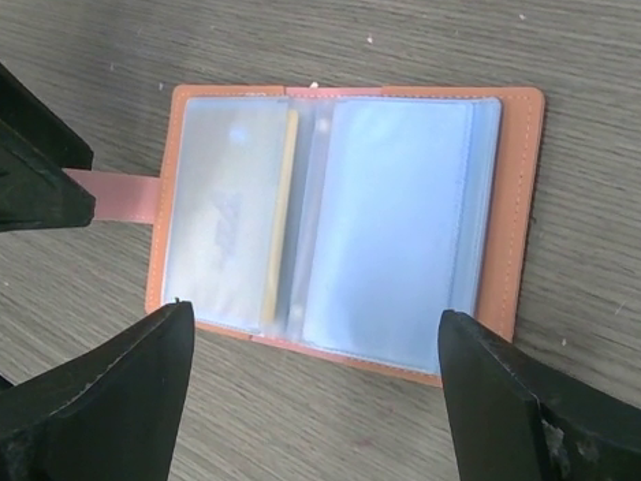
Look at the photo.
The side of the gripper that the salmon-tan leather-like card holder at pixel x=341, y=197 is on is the right.
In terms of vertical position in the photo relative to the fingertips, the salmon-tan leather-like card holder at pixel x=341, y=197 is further up.
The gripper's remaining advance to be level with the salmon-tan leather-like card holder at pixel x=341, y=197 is 77 millimetres.
